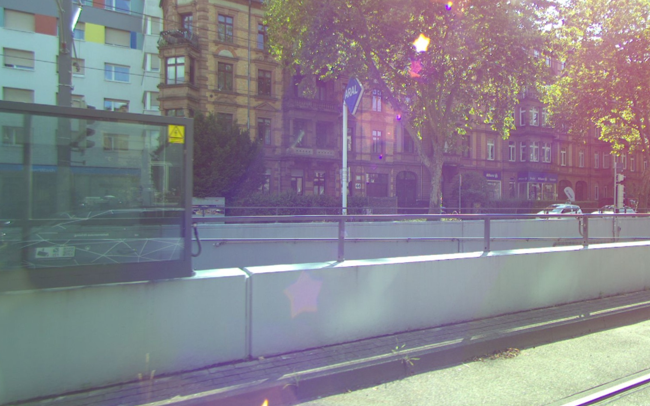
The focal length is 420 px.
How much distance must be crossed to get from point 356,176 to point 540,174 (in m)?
22.1

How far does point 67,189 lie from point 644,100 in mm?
39429

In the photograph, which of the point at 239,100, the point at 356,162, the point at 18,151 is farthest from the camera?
the point at 356,162

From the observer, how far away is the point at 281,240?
12.2 metres

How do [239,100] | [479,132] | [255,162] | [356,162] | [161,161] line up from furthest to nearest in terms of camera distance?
[479,132] → [356,162] → [239,100] → [255,162] → [161,161]

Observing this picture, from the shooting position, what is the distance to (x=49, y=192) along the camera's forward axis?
115 inches

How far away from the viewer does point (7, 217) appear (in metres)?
2.91

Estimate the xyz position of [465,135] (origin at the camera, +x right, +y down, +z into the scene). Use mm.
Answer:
(14341, -6615, 41745)

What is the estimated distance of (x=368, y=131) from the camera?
3631 cm

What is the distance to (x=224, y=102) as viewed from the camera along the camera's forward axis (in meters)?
31.0

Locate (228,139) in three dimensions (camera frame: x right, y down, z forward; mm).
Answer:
(-5670, -3625, 25435)

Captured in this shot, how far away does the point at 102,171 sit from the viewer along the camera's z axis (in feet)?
10.0

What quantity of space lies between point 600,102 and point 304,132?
73.5ft

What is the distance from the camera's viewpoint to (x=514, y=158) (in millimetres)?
44149

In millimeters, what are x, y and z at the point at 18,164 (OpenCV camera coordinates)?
(-1994, -247, 2931)

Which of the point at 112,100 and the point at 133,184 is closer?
the point at 133,184

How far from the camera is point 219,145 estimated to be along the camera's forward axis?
24736mm

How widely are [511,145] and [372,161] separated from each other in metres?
18.4

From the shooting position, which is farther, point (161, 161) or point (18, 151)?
point (161, 161)

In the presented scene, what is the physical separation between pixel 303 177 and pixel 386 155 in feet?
27.2

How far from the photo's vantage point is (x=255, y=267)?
1181 cm

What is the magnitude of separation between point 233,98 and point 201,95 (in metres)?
2.22
